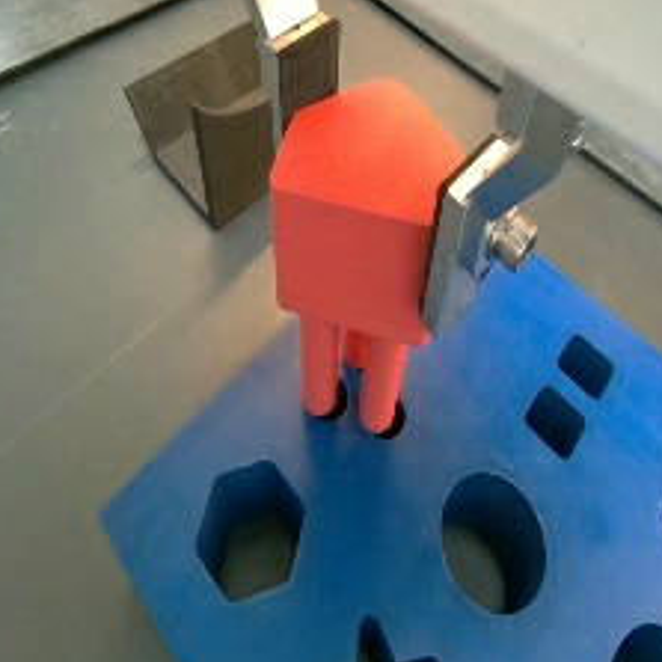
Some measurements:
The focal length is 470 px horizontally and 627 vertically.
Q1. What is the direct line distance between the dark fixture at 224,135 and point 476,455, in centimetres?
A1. 20.6 centimetres

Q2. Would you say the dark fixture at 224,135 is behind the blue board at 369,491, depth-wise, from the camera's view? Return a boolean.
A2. True

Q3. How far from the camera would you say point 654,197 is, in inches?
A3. 13.8 inches

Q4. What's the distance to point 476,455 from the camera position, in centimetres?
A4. 20.2 centimetres

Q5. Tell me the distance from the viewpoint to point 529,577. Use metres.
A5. 0.195 metres

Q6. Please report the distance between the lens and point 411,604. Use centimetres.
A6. 17.4 centimetres

